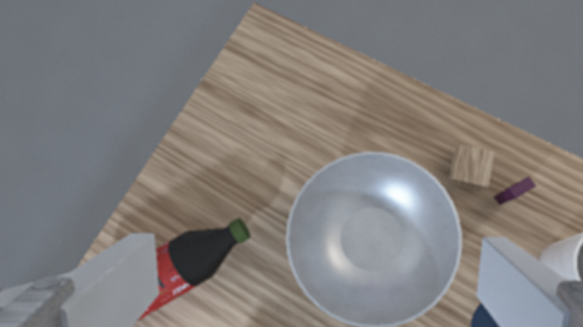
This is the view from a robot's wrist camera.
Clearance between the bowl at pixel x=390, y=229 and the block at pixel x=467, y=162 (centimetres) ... 3.7 centimeters
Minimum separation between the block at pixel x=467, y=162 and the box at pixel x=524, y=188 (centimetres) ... 1.5 centimeters
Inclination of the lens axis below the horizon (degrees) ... 72°
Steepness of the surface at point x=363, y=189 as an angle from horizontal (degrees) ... 40°
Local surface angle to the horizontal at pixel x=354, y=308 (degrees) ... 61°
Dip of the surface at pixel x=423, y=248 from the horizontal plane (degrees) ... 40°
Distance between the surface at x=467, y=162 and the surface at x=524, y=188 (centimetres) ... 7.3 centimeters
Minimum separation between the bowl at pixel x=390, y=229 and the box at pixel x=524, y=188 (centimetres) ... 6.7 centimeters
